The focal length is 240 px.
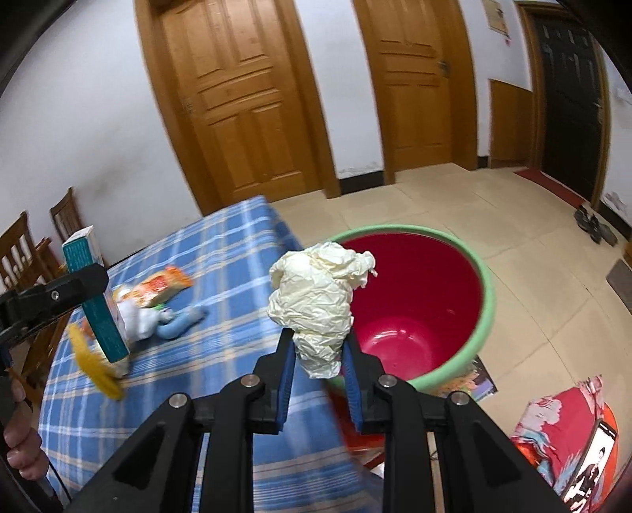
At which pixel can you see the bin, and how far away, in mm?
(419, 300), 397 mm

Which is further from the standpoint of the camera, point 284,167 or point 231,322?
point 284,167

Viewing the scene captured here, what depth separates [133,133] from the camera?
1.019m

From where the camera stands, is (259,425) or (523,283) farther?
(523,283)

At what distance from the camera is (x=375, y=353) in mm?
445

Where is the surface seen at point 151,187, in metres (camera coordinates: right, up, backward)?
(-1.119, 0.594, -1.291)

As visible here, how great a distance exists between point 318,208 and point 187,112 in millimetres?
1195

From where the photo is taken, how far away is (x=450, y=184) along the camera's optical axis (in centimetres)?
153.2

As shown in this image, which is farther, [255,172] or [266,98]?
[255,172]

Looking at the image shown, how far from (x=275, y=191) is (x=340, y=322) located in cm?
181.7

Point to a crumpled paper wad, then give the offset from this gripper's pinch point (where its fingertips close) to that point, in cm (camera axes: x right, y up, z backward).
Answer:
(316, 300), offset (-0.1, 2.5, 2.5)

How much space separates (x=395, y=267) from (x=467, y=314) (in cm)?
14.3

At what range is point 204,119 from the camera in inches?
51.24

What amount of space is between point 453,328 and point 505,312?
655 mm

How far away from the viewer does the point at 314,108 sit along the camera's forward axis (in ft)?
4.052

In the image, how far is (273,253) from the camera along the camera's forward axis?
310 millimetres

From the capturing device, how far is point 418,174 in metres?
1.731

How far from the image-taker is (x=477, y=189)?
142.8 cm

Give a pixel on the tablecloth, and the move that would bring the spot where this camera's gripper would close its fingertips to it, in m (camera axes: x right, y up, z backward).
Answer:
[233,253], offset (-0.120, 0.067, -0.205)

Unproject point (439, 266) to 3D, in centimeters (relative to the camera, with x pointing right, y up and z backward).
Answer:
(17.5, 1.2, -31.7)
